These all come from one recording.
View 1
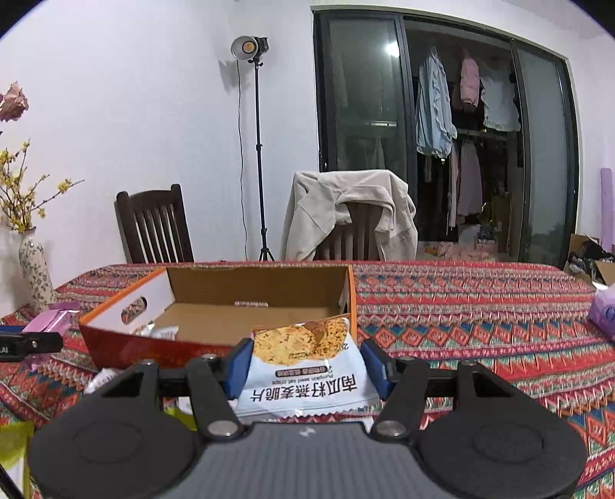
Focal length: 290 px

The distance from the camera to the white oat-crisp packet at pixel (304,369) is 11.6 centimetres.
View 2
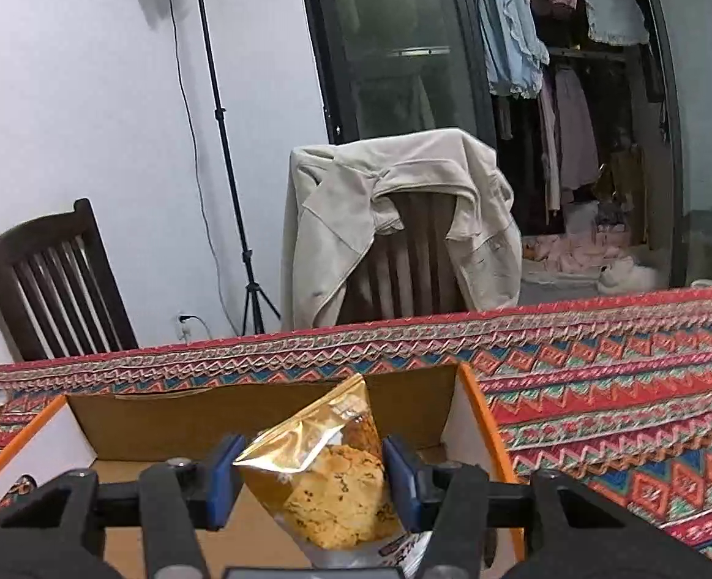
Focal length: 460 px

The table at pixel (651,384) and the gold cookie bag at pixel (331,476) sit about 37.7 centimetres from each other.
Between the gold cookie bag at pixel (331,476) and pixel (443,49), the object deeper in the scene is pixel (443,49).
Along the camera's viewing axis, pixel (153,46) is 143.7 centimetres out.
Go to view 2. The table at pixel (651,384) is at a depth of 35.5 centimetres.
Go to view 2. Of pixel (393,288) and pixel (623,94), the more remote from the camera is pixel (623,94).
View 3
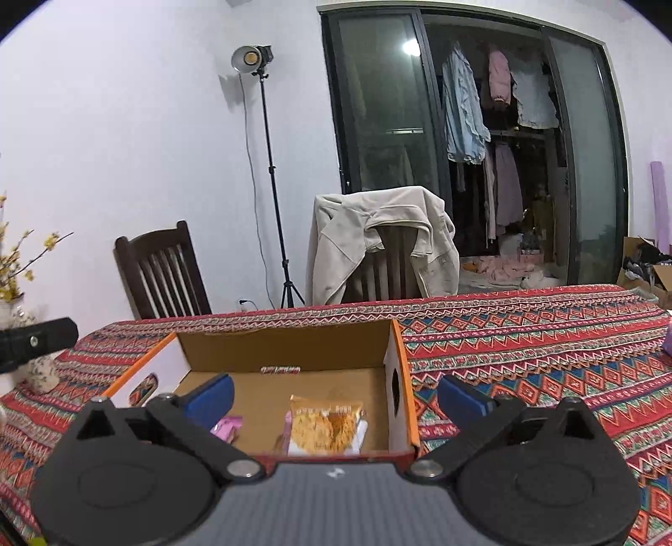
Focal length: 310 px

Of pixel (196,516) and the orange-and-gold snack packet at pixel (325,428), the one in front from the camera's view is pixel (196,516).
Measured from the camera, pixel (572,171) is 164.1 centimetres away.
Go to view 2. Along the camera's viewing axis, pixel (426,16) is 171.2 centimetres out.
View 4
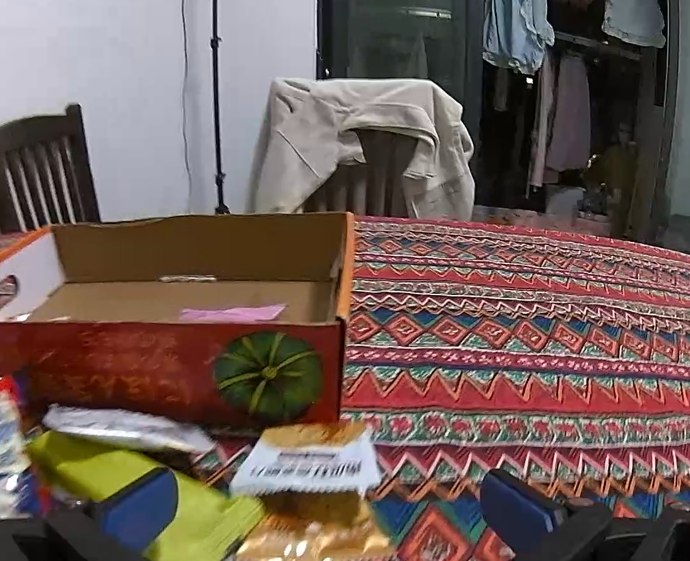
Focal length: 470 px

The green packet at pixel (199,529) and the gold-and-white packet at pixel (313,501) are 5.2 centimetres apart.
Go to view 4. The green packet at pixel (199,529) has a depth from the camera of 15.9 centimetres.
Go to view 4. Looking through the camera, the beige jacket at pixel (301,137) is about 115.6 centimetres away.
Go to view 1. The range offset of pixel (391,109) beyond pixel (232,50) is 42.2 centimetres.
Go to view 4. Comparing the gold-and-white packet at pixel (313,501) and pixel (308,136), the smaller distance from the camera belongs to the gold-and-white packet at pixel (313,501).
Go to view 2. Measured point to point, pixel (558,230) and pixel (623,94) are 135.1 centimetres apart.
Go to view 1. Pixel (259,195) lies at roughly 182.4 centimetres from the camera.
